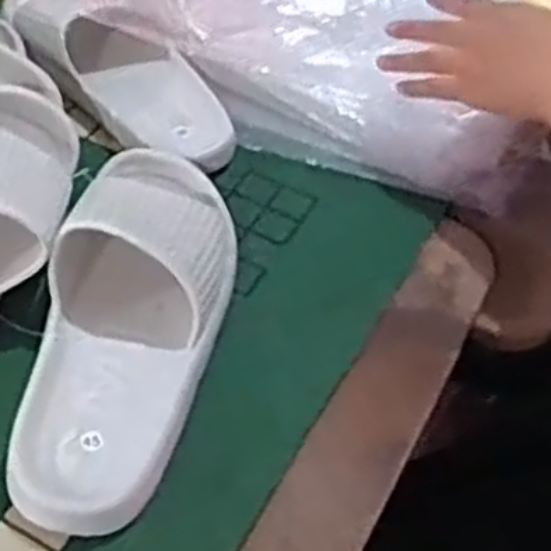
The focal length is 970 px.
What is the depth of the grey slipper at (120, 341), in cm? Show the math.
Opposite edges: (171, 155), (76, 537)
Actual size across the view: about 25.0 cm
Size in the image = sqrt((171 - 76)^2 + (537 - 155)^2) = 394 px
Depth = focal length * actual size / size in the image = 970 * 25.0 / 394 = 61.5 cm
